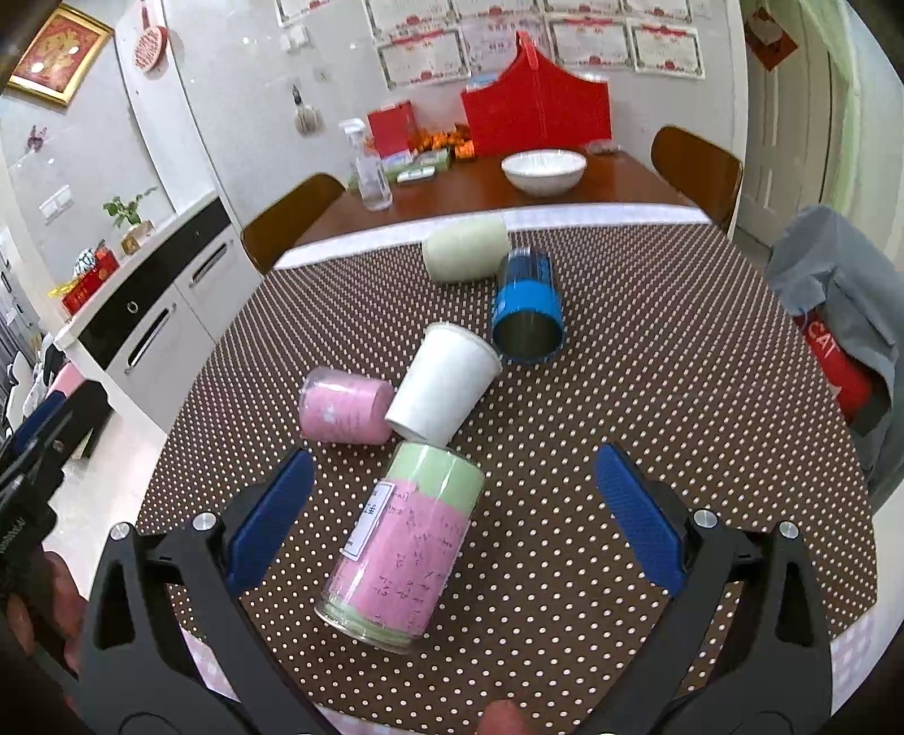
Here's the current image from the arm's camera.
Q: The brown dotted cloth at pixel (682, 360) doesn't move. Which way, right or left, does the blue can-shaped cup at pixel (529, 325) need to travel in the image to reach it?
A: Right.
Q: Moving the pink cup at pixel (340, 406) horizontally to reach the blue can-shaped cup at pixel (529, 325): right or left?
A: Right.
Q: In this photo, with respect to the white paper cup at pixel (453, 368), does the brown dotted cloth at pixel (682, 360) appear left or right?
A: Right.
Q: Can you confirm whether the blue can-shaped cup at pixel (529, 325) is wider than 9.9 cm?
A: No.
